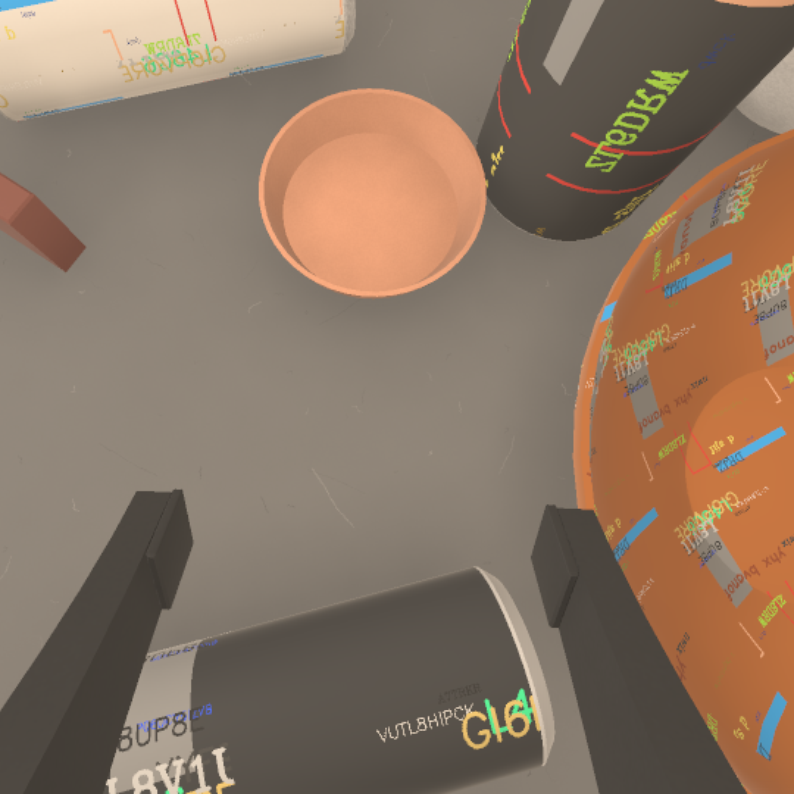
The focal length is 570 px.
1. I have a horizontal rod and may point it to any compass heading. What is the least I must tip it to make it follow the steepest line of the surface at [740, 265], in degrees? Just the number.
38
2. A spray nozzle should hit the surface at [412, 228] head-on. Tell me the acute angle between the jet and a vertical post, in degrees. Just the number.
0
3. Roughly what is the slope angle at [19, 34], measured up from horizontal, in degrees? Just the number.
49
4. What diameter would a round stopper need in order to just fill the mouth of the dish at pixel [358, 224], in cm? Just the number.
7.6
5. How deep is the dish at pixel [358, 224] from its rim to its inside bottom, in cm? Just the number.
1.5
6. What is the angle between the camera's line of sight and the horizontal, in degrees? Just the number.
78
